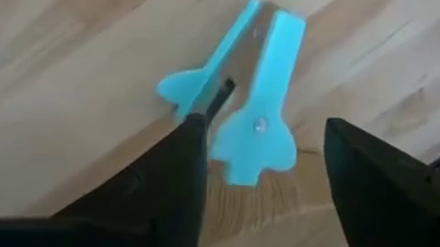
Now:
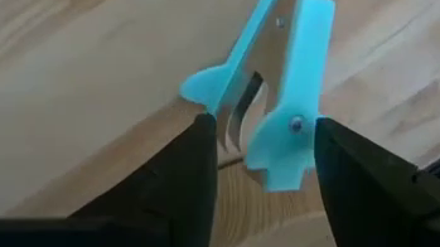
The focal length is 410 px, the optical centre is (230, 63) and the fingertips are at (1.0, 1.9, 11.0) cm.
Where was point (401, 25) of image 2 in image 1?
[384, 38]
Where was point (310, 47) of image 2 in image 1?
[279, 57]
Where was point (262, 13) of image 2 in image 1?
[241, 26]
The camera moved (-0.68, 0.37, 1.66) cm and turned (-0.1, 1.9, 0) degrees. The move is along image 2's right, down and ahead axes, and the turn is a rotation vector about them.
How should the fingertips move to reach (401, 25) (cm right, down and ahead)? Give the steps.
Match in image 1: (384, 38)
Lens distortion: small
With the camera's turn undone = (384, 38) rotated by (0.1, -1.9, 0) degrees = (369, 38)
Shift in x = 369 - 401 = -32 px
Pixels from centre = 369 - 230 = 139 px
Depth = (focal length · move right - pixels from centre · move ahead) / shift = (410 · (-0.68) - 139 · 1.66) / (-32) = (-278.8 - 230.74) / (-32) = -509.54 / (-32) = 15.9 cm
Right of the camera = (x - centre x) · depth / focal length = (401 - 230) · 15.9 / 410 = 6.6 cm
Down from the camera = (y - centre y) · depth / focal length = (25 - 63) · 15.9 / 410 = -1.5 cm
Offset = (right, down, depth) - fingertips = (6.6, -1.5, 15.9) - (1.0, 1.9, 11.0) = (5.6, -3.4, 4.9) cm
Between the fingers? no
